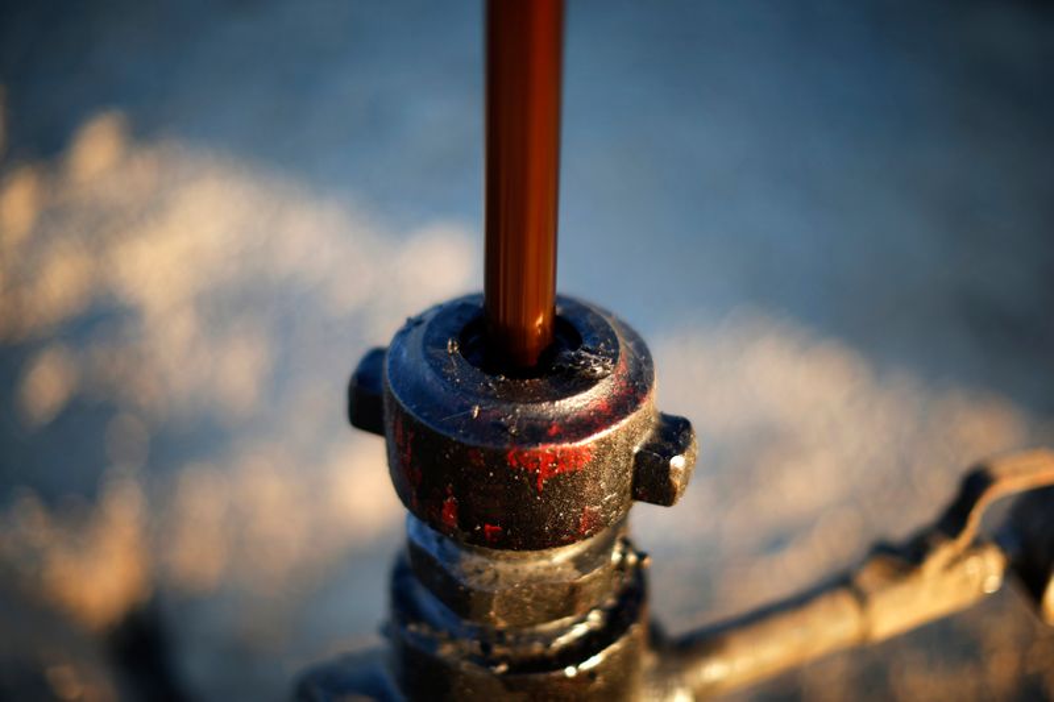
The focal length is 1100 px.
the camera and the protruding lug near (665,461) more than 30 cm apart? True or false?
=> True
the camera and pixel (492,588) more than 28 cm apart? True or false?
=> True
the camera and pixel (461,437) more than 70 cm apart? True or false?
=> False
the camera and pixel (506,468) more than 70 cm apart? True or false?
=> False
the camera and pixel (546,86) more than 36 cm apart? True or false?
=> True
